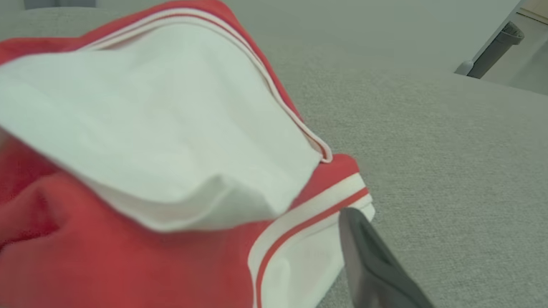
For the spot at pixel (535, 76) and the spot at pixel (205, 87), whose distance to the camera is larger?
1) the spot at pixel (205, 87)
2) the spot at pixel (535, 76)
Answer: 2) the spot at pixel (535, 76)
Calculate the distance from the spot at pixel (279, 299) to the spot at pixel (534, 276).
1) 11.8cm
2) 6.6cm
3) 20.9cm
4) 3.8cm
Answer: 3) 20.9cm
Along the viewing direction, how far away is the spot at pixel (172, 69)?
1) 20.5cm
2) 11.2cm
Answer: 2) 11.2cm
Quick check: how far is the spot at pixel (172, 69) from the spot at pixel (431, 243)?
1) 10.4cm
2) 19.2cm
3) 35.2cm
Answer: 2) 19.2cm
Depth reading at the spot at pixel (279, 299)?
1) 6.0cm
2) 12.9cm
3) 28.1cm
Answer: 2) 12.9cm
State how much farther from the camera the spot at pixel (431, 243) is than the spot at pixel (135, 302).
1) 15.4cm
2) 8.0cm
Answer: 1) 15.4cm
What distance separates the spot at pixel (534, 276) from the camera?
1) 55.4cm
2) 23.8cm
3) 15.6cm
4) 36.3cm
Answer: 2) 23.8cm
